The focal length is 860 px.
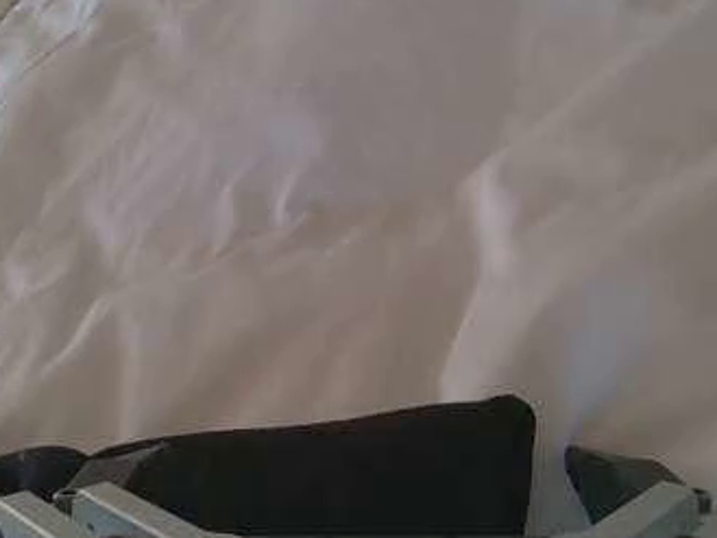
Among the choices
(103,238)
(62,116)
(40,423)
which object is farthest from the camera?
(62,116)

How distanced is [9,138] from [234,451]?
40.3 cm

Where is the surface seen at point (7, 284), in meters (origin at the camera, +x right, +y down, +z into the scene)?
(-0.184, 0.008, 0.441)

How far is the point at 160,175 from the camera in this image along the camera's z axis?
43.4 centimetres

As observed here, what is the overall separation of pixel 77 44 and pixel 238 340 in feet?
1.35

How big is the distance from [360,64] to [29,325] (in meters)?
0.20

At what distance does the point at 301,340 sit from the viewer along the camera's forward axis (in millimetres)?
298

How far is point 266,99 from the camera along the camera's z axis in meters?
0.43

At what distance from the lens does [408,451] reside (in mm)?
218

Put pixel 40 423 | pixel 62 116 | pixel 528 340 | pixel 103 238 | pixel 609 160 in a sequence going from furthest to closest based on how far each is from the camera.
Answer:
1. pixel 62 116
2. pixel 103 238
3. pixel 40 423
4. pixel 609 160
5. pixel 528 340

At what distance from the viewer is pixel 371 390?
26.4 centimetres

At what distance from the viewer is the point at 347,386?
0.27 m

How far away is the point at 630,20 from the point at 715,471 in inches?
7.93

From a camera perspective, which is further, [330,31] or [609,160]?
[330,31]

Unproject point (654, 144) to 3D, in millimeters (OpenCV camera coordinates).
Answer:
(94, -39, 273)

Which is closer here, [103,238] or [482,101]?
[482,101]

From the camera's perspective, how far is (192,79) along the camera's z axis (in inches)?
19.31

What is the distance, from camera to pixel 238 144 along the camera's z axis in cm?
41.4

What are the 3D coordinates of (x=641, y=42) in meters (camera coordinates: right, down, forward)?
(0.104, -0.084, 0.317)

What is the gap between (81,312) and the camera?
1.262 ft

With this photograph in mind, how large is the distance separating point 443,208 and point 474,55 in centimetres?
9.2

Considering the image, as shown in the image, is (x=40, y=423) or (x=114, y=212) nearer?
(x=40, y=423)

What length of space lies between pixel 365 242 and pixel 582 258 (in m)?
0.10
